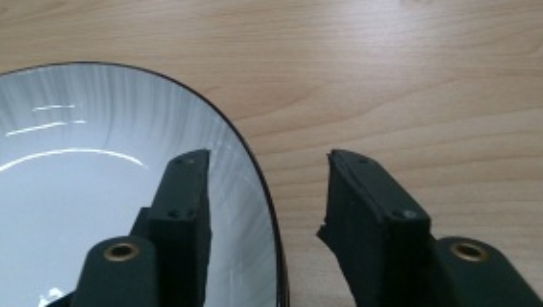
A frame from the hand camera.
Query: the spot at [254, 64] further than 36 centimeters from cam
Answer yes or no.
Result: no
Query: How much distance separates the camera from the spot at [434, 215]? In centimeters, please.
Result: 15.3 centimeters
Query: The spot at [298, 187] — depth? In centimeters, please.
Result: 16.7 centimeters
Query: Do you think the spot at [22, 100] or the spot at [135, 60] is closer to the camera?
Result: the spot at [22, 100]
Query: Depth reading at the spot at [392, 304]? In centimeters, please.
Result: 8.0 centimeters
